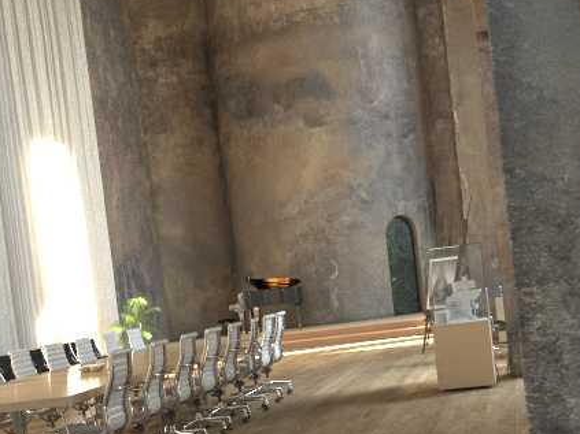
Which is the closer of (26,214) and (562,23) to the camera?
(562,23)

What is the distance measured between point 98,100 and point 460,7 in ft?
27.8

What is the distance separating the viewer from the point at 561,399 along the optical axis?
6.04 meters

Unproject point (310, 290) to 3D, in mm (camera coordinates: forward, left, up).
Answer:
(27694, -468, -1705)

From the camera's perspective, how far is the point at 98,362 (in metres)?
12.8

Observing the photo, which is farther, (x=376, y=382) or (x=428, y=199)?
(x=428, y=199)

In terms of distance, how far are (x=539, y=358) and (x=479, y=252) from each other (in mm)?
43796

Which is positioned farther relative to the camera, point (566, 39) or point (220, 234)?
point (220, 234)

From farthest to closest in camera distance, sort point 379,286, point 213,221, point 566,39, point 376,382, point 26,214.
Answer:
point 213,221 > point 379,286 > point 26,214 > point 376,382 > point 566,39

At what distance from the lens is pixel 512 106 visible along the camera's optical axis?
614 centimetres

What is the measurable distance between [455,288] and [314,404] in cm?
1115

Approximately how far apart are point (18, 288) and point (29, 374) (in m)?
8.19

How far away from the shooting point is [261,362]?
13.7m

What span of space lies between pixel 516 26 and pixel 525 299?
1.34 meters

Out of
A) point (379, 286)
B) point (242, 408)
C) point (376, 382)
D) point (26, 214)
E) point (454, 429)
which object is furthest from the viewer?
point (379, 286)

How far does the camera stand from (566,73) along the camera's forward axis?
6.10 m

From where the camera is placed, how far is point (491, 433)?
9.37 meters

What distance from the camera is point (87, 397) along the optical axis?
27.8 ft

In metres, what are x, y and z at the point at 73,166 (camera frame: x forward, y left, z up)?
(23.18, 4.14, 0.95)

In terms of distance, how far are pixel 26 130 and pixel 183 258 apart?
27.4 feet

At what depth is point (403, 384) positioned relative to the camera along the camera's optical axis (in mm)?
14368

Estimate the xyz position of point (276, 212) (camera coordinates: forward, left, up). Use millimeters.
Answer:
(28076, 324, 71)

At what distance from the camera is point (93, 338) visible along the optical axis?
20.8m
